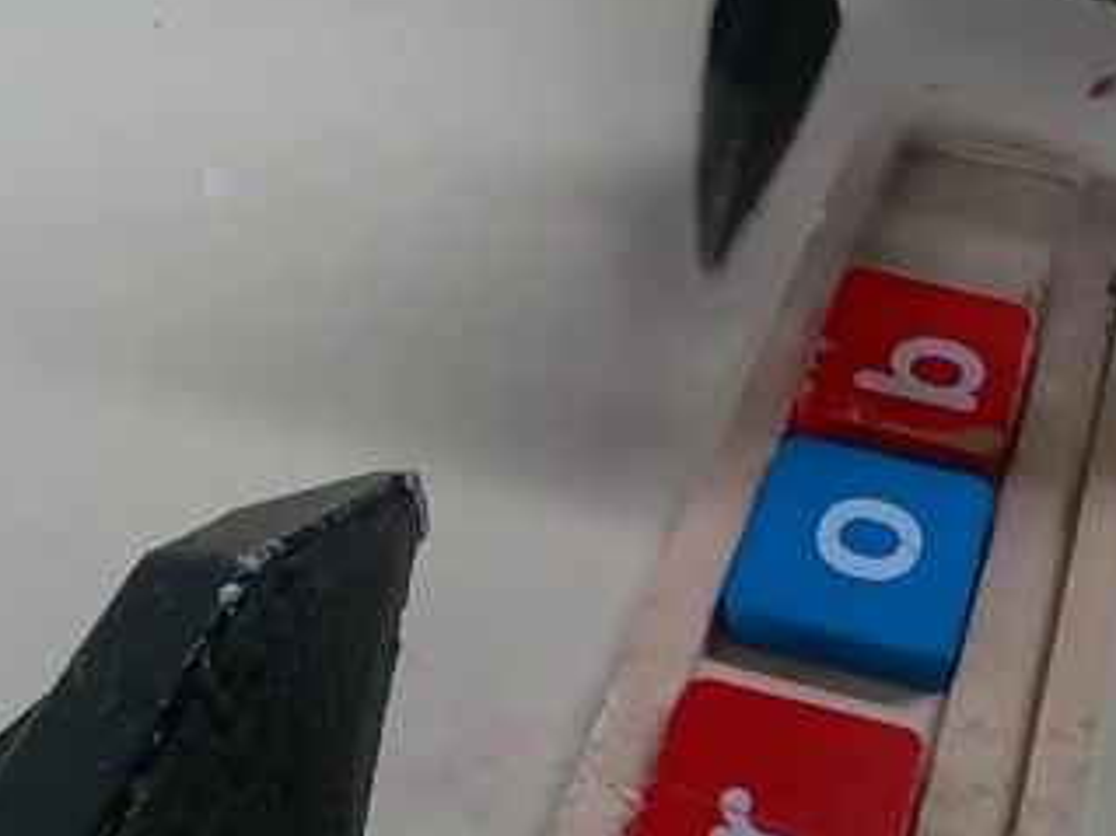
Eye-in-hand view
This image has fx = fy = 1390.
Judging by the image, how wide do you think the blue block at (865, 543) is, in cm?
3.2 centimetres
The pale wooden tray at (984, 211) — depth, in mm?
243 millimetres
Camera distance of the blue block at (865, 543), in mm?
187 millimetres
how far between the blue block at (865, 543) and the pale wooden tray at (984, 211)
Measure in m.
0.082 metres
